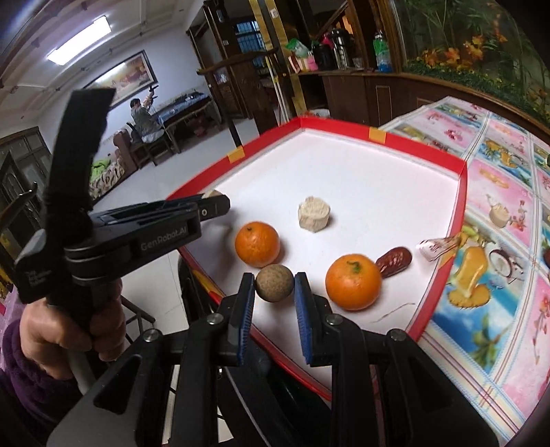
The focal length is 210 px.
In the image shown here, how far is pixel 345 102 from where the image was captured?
1.31 metres

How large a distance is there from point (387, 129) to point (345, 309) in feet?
0.99

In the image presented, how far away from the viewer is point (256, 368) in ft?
0.39

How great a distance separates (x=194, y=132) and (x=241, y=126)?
99.6 centimetres

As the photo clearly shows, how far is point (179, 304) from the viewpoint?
43.24 inches

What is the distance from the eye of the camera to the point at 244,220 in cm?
20.8

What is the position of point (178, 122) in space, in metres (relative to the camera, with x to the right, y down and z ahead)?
(-1.610, -1.785, 3.053)

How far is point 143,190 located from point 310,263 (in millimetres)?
3016

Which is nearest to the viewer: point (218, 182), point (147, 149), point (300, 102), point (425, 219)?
point (425, 219)

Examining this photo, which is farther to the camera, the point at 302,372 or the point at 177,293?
the point at 177,293

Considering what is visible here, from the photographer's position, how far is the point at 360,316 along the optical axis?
4.75 inches

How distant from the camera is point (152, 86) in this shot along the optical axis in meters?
3.34

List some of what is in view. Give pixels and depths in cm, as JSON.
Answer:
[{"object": "orange", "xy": [257, 244], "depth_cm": 14.4}, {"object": "small brown ball", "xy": [274, 283], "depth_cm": 11.3}]

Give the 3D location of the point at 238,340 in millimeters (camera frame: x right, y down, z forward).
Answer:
(-13, 42, 70)

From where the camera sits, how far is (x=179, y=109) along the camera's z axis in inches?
112.23

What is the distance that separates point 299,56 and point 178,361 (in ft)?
6.68

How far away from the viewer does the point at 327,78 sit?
1.29 meters

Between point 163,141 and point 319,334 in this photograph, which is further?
point 163,141
